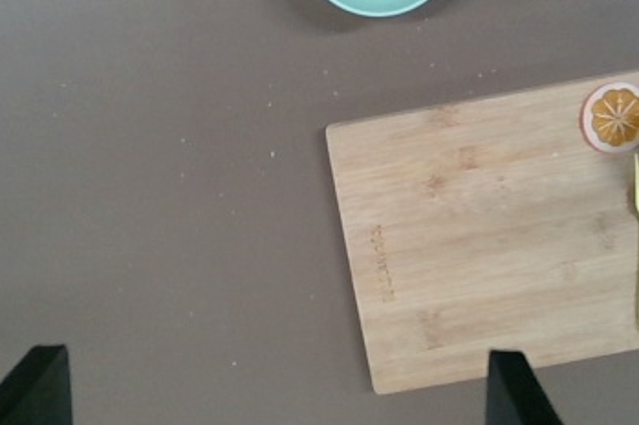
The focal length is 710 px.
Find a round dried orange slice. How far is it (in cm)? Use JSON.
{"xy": [617, 110], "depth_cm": 56.3}
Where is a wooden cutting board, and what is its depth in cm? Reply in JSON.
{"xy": [493, 226], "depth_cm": 58.2}
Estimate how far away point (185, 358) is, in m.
0.613
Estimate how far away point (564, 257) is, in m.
0.587
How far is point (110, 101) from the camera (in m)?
0.578
